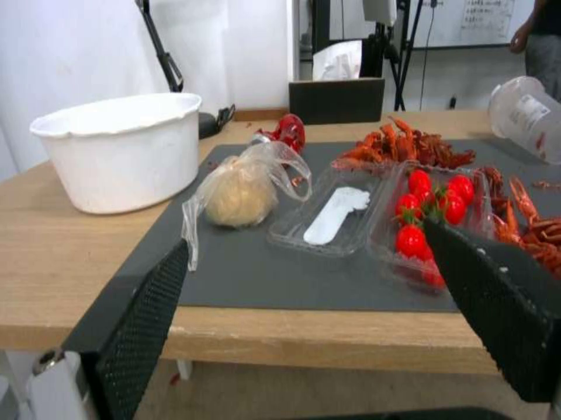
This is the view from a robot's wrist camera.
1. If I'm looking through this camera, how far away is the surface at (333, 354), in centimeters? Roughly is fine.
21
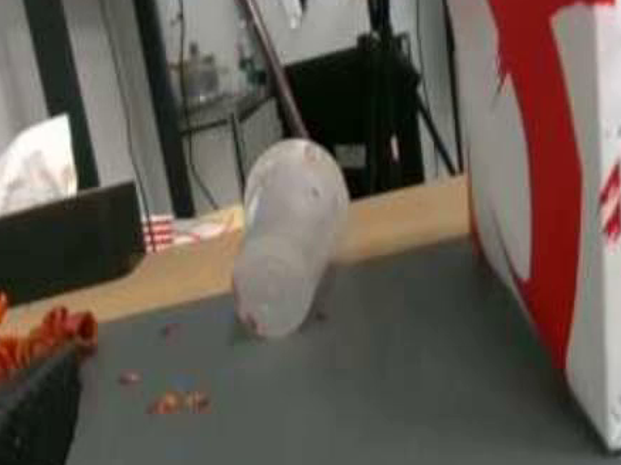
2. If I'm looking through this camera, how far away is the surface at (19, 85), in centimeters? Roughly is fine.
100
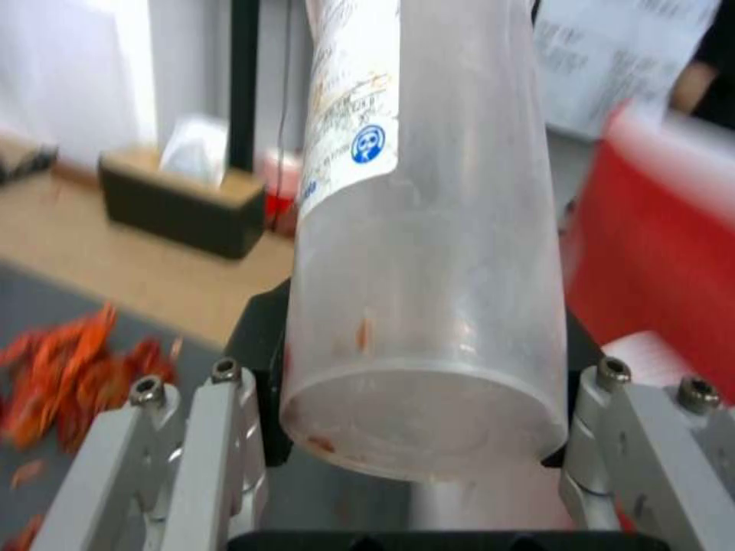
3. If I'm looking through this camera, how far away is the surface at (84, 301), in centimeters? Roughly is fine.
35
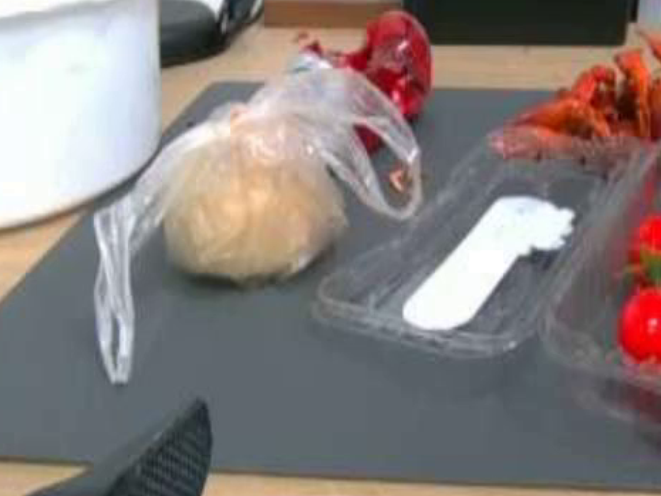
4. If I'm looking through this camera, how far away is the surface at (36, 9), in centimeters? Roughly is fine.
37
